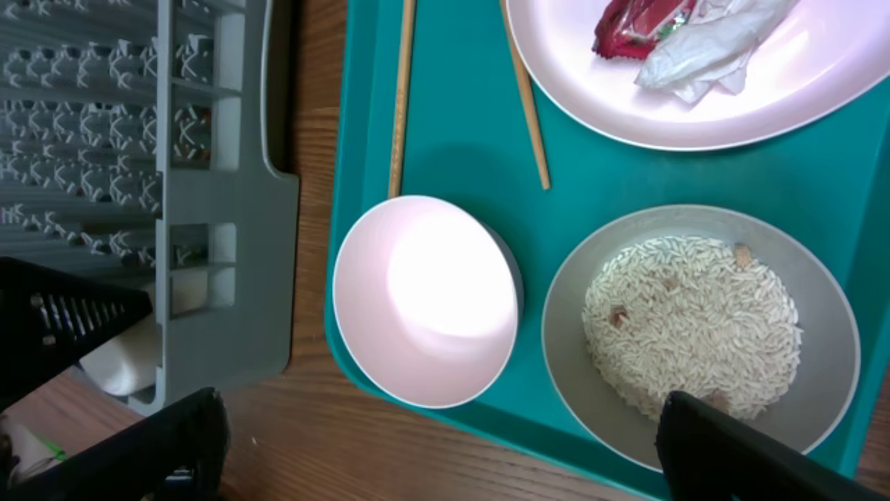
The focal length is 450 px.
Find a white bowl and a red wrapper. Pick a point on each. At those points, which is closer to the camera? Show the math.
White bowl: at (427, 284), depth ≈ 29.2 cm
Red wrapper: at (637, 22), depth ≈ 21.4 cm
Depths: 21.4 < 29.2
Answer: red wrapper
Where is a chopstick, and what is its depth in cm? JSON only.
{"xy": [523, 81], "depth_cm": 25.8}
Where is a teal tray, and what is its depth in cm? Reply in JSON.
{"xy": [804, 180], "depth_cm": 20.6}
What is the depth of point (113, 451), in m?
0.065
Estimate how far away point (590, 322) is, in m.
0.246
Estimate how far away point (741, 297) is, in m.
0.212
